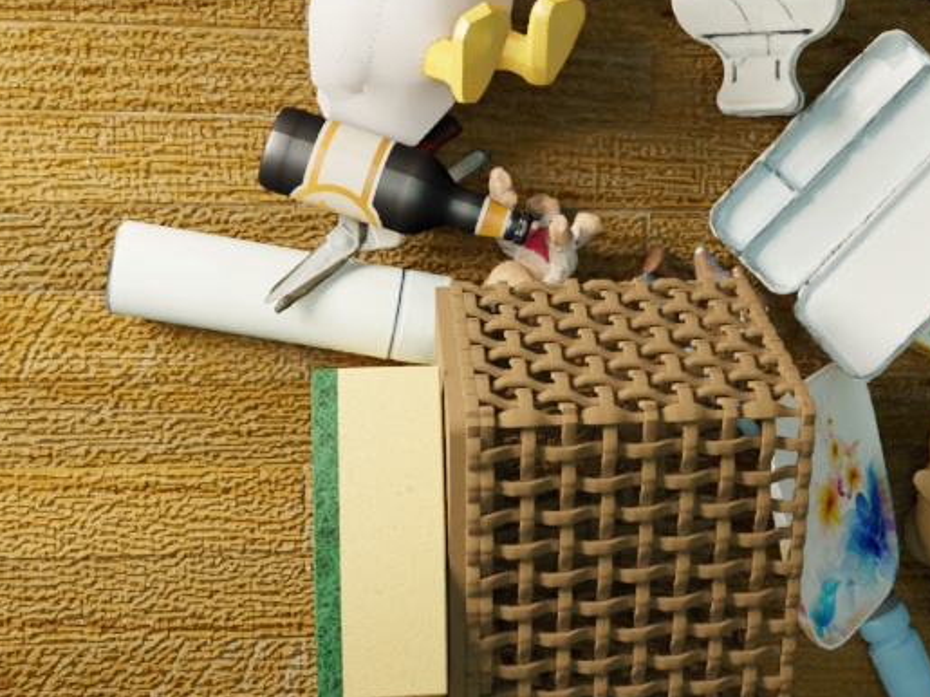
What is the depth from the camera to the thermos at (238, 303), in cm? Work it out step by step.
Opposite edges: (110, 264), (435, 321)
True span across the line of sight ≈ 23.0 cm
Apparent span = √((435 − 110)² + (321 − 264)²) = 330 px
Focal length ≈ 1660 px
Distance = focal length × true span ÷ apparent span = 1660 × 23.0 ÷ 330 = 115.7 cm
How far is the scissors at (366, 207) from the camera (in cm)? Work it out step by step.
Opposite edges: (261, 159), (486, 158)
True span across the line of sight ≈ 15.7 cm
Apparent span = √((486 − 261)² + (159 − 158)²) = 225 px
Distance = focal length × true span ÷ apparent span = 1660 × 15.7 ÷ 225 = 115.8 cm
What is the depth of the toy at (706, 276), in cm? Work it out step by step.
Opposite edges: (641, 263), (772, 327)
True span across the line of sight ≈ 10.8 cm
Apparent span = √((772 − 641)² + (327 − 263)²) = 146 px
Distance = focal length × true span ÷ apparent span = 1660 × 10.8 ÷ 146 = 122.8 cm
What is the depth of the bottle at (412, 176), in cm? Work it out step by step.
Opposite edges: (266, 143), (528, 233)
True span across the line of sight ≈ 18.8 cm
Apparent span = √((528 − 266)² + (233 − 143)²) = 277 px
Distance = focal length × true span ÷ apparent span = 1660 × 18.8 ÷ 277 = 112.7 cm
